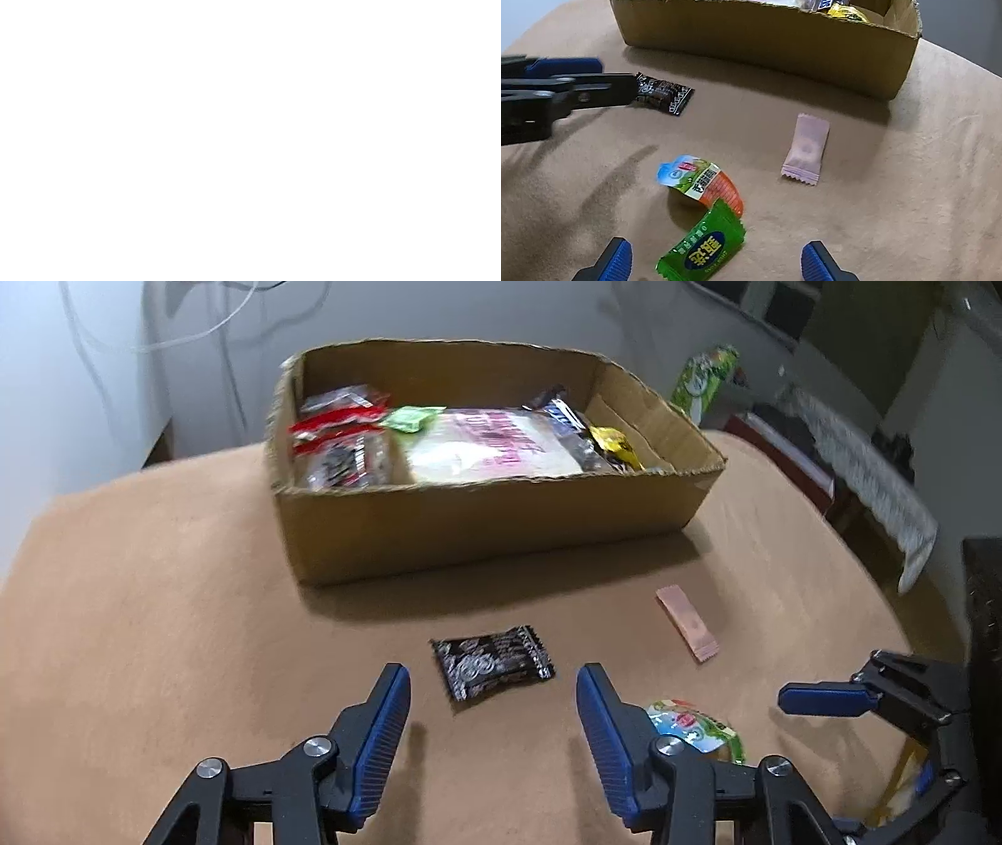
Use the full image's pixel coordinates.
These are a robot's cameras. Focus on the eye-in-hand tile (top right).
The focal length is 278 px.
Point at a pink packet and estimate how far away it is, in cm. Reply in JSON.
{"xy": [806, 150], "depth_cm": 16.1}
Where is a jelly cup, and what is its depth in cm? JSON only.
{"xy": [702, 184], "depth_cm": 13.5}
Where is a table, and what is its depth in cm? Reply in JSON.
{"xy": [915, 247], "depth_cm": 12.2}
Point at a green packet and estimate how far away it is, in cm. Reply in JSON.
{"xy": [704, 249], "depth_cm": 12.6}
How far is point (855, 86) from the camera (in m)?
0.179
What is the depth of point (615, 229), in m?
0.151
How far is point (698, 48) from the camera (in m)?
0.216
